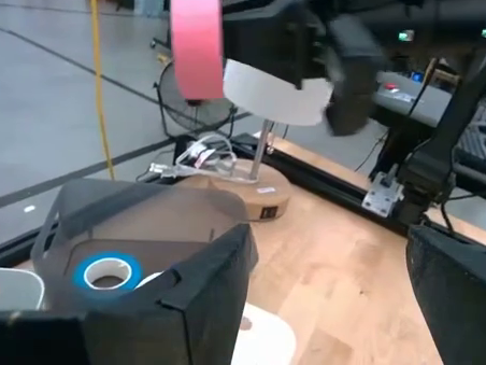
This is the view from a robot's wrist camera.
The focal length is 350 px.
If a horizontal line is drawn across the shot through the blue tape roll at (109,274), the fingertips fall above it.
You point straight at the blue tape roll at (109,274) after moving 0.204 m to the left and 0.165 m down.
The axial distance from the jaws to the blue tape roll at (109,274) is 0.207 m.
